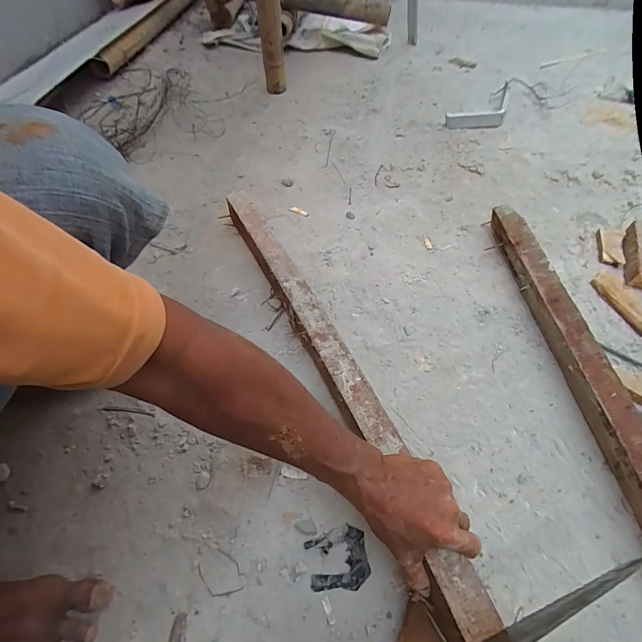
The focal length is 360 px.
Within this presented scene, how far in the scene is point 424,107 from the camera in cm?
109.4

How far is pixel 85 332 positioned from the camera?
0.646 ft

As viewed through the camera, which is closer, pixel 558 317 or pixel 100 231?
pixel 100 231

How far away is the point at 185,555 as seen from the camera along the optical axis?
1.376 feet

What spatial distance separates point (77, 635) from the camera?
0.377m

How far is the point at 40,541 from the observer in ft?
1.430

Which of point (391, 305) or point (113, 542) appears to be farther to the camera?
point (391, 305)

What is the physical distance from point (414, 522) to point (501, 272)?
1.666 feet

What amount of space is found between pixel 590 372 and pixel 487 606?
1.077 feet

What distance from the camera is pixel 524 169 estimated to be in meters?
0.866

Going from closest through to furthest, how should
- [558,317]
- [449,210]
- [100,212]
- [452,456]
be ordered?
1. [100,212]
2. [452,456]
3. [558,317]
4. [449,210]

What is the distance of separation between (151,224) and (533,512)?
53.3 cm

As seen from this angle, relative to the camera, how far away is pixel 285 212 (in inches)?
30.17

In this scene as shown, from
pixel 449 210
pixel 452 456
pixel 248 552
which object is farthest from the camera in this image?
pixel 449 210

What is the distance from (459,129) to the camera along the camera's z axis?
0.993 meters

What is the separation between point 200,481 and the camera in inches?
18.02

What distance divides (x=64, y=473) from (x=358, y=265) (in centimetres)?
54.2

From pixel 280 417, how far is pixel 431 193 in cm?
70.7

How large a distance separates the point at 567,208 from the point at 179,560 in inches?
37.29

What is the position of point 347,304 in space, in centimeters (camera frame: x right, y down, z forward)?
(4.6, -2.9, 62.6)

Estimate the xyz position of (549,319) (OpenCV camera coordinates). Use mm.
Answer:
(344, -2, 537)

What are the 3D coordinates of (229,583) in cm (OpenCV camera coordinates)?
(-10.1, 29.3, 40.4)

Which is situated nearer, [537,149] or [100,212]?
[100,212]
